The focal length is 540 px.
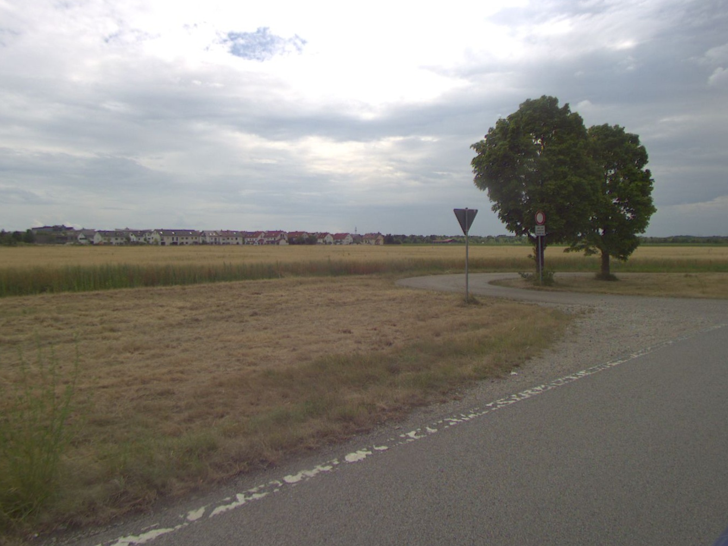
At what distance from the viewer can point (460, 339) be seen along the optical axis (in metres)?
8.98

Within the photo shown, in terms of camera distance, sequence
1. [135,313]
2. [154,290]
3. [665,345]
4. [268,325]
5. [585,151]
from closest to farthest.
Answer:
[665,345], [268,325], [135,313], [154,290], [585,151]

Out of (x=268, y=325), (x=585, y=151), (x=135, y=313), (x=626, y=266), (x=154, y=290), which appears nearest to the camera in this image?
(x=268, y=325)

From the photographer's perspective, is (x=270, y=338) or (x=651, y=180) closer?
(x=270, y=338)

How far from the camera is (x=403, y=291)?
1951 centimetres

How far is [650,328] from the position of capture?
449 inches

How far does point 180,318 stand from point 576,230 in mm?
20489

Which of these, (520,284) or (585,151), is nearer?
(520,284)

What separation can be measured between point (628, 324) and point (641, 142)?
2248cm

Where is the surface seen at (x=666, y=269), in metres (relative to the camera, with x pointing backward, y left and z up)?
(-38.37, -20.35, 0.29)

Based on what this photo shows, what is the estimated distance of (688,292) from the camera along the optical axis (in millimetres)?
20475

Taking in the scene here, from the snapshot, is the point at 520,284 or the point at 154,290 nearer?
the point at 154,290

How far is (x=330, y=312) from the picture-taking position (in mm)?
13046

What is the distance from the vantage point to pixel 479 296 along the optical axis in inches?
712

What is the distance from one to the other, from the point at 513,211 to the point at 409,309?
46.4 ft

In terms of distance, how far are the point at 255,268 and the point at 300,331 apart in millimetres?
15559

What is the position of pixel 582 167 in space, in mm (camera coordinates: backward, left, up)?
(-24437, -9545, 4498)

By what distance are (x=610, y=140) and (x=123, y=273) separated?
24934mm

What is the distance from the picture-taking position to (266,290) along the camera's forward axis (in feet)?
57.6

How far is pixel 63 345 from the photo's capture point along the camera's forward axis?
28.7ft

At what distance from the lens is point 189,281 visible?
22.1 metres

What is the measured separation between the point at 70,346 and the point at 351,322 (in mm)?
5321

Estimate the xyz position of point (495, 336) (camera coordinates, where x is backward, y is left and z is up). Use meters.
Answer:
(-9.36, -2.19, -1.01)
